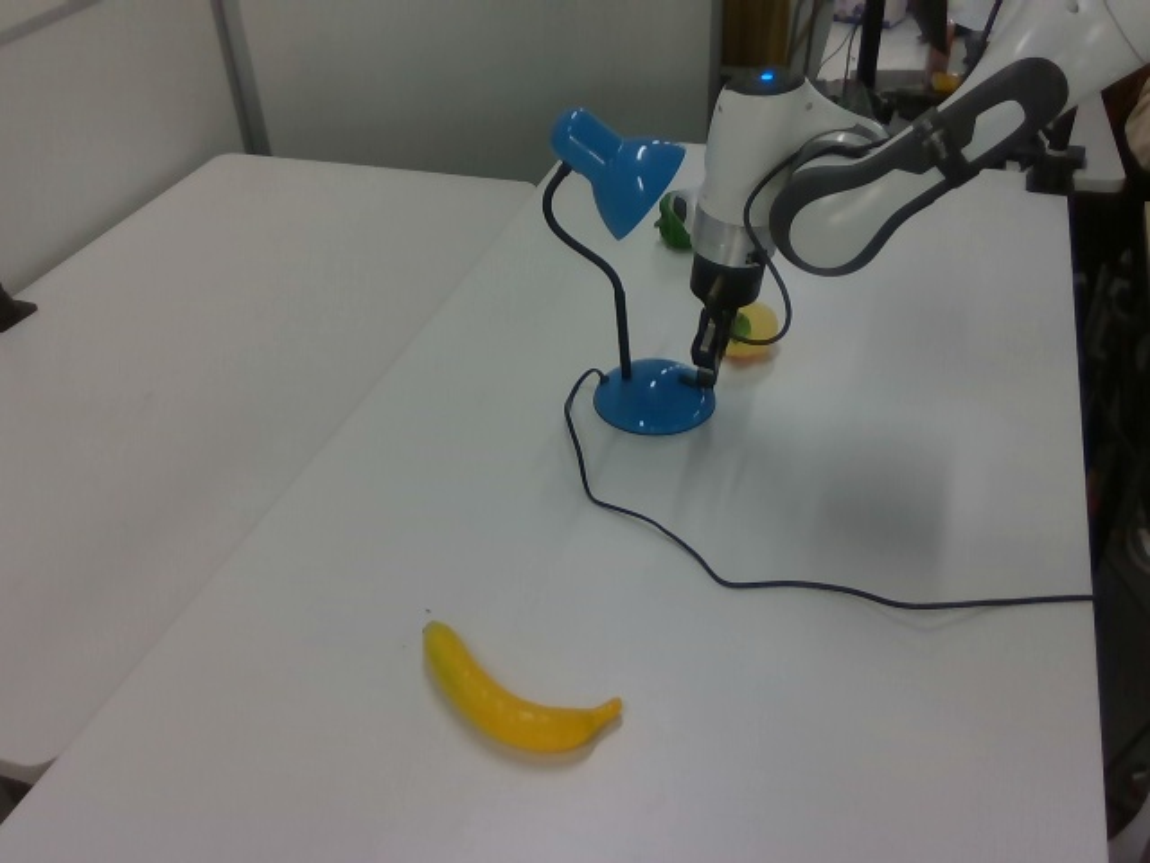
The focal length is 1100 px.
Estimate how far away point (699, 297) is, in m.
1.126
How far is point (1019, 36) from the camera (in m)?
0.861
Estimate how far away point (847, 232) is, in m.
0.931
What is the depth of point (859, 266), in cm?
96.6
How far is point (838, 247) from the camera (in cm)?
93.9
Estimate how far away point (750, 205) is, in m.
1.038
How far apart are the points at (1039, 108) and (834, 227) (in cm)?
17.9
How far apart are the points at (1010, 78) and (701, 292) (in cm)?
36.5
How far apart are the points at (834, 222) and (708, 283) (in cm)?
20.1
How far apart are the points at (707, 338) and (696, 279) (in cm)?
6.2
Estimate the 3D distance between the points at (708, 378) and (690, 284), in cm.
12.2
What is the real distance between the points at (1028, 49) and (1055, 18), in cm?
3.0
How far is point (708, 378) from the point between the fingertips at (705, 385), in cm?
2.6
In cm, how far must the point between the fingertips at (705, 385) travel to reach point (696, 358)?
8.8
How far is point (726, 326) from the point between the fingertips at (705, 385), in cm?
10.1
